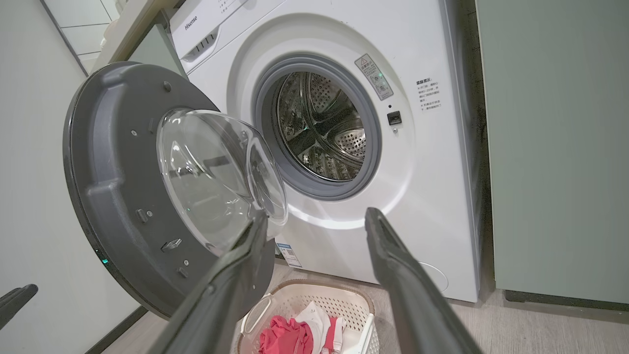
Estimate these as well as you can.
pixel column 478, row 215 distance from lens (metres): 0.467
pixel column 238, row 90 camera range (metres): 0.577
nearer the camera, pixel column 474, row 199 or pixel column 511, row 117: pixel column 511, row 117
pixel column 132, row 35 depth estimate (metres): 0.630
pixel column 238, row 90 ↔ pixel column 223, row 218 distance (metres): 0.346
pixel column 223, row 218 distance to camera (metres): 0.374
